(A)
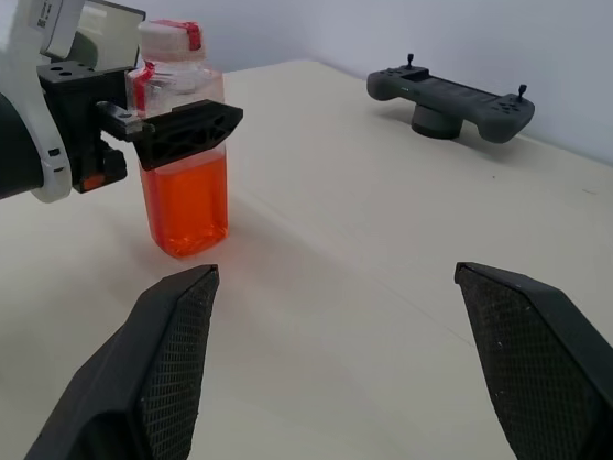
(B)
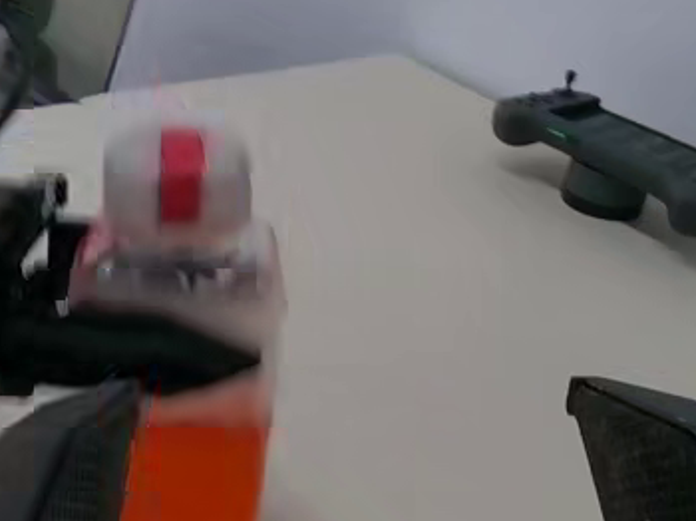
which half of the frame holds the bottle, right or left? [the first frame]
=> left
